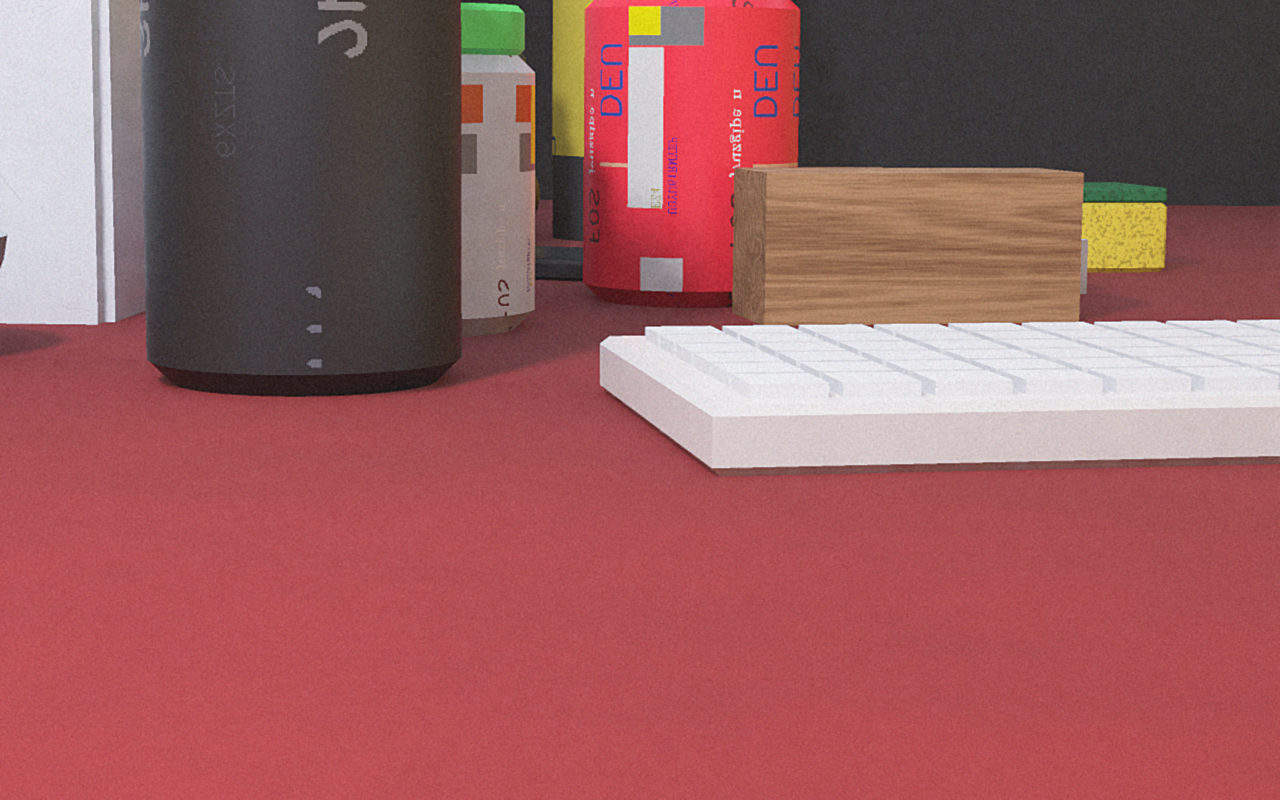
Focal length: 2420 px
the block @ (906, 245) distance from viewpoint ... 762 millimeters
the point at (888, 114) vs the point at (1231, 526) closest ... the point at (1231, 526)
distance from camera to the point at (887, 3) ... 1514 millimeters
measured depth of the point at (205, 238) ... 574 millimeters
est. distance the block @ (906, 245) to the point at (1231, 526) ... 350 millimeters
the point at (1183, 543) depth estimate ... 404 millimeters
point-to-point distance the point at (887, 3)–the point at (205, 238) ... 997 millimeters
